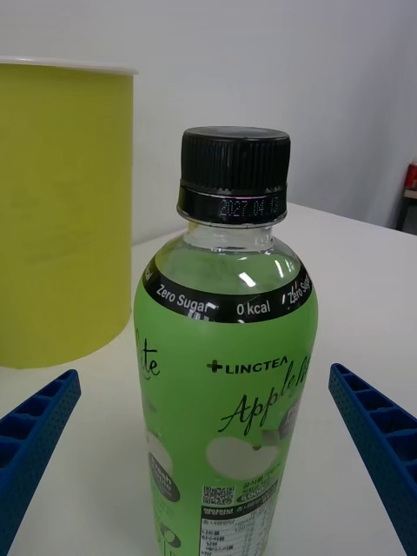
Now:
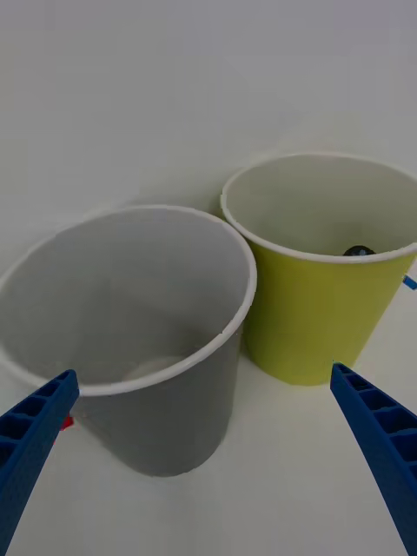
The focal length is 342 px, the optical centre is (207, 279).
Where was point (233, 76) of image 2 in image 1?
out of view
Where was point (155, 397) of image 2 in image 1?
out of view
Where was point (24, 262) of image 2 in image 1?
out of view
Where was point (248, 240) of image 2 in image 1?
out of view
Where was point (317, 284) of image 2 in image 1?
out of view
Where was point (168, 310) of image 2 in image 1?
out of view
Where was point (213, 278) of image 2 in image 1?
out of view
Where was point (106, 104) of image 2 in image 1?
out of view
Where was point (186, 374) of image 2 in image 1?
out of view
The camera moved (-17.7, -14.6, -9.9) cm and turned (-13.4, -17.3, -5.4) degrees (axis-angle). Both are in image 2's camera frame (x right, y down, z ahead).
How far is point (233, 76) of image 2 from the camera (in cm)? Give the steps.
Same point in image 1: out of view, so can't triangulate
Depth by eye ≈ 33.4 cm
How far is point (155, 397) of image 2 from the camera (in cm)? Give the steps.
Same point in image 1: out of view, so can't triangulate
Depth by eye ≈ 21.8 cm
